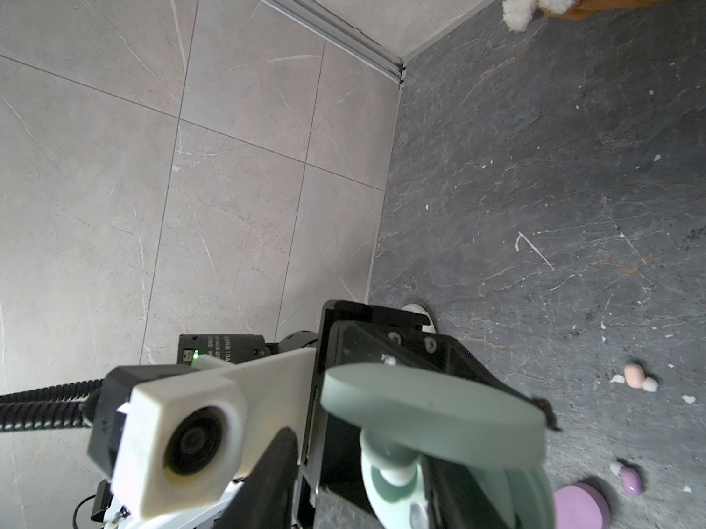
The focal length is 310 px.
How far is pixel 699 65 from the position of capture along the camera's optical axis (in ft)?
0.97

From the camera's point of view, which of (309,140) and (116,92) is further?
(309,140)

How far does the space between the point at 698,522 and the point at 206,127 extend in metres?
0.81

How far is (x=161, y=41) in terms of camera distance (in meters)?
0.57

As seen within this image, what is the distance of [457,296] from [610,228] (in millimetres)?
223

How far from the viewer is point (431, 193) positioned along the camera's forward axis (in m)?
0.59

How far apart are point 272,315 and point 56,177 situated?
0.43 m

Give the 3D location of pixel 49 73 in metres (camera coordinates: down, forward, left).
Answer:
(-0.281, 0.503, 0.472)

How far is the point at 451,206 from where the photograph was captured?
21.61 inches

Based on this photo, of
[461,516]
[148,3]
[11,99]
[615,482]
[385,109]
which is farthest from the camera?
[385,109]

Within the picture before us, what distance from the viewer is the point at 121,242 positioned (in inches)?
22.28

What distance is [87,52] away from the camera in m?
0.52

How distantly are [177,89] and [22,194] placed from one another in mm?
287

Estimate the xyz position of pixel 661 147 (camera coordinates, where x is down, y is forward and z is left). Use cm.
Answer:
(-11.2, 31.0, -31.5)

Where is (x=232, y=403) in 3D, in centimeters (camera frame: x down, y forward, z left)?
(4.3, 10.5, 4.0)

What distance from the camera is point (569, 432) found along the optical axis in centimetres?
34.7

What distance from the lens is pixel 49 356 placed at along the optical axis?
53.2 cm

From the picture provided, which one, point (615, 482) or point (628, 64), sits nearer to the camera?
point (615, 482)

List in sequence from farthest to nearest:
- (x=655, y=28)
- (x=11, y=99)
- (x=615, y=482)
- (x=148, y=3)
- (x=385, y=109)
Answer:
(x=385, y=109), (x=148, y=3), (x=11, y=99), (x=655, y=28), (x=615, y=482)

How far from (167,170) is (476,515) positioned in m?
0.68

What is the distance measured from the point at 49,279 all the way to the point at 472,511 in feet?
2.27

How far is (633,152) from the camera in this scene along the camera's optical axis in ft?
1.08

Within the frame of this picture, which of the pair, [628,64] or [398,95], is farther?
[398,95]
